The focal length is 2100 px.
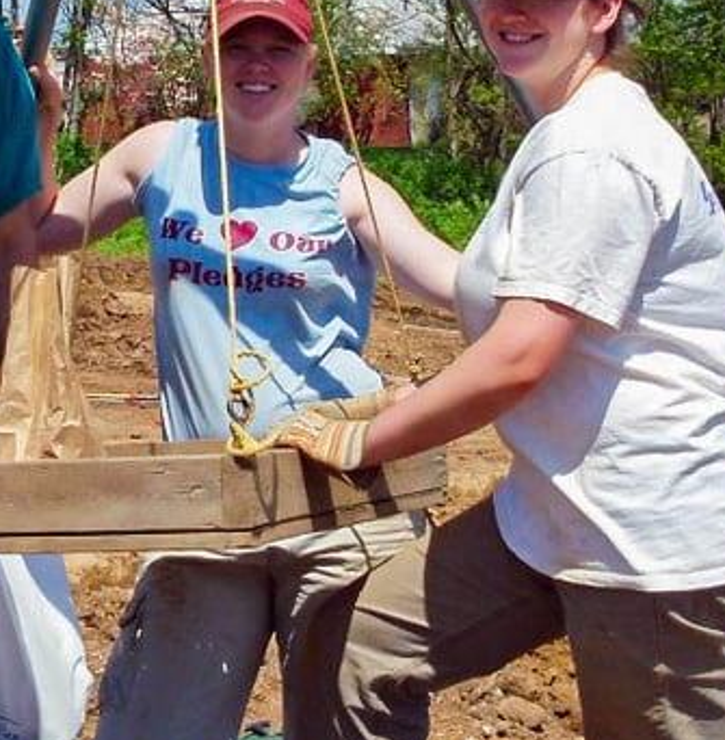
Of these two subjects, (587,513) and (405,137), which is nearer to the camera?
(587,513)

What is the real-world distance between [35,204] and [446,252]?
0.88 metres

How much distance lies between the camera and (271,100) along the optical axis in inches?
173

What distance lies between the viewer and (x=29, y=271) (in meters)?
4.11

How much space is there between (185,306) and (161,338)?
0.47ft

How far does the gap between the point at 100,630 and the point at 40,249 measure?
3574mm

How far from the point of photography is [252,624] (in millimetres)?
4361

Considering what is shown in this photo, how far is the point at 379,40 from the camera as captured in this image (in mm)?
30121

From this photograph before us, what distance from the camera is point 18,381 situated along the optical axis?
157 inches

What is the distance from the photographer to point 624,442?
3.54 meters

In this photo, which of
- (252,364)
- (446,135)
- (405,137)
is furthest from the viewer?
(405,137)

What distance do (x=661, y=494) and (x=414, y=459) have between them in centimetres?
58

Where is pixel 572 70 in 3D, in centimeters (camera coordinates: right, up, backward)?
(37, 52, -367)

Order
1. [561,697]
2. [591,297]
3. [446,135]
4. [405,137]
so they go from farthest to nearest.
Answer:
[405,137], [446,135], [561,697], [591,297]

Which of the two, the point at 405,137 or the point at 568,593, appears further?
the point at 405,137

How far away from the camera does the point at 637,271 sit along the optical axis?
3.46m

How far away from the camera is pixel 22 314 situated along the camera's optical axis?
4.07m

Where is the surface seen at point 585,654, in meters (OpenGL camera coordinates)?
(0.38, -0.49, -3.67)

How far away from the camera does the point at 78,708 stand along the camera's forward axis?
14.3 ft

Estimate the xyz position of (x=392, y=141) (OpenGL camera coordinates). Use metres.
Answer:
(0.63, 4.77, -43.90)

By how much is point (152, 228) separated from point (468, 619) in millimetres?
1171

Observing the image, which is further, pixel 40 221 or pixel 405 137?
pixel 405 137

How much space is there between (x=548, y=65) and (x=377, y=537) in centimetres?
112
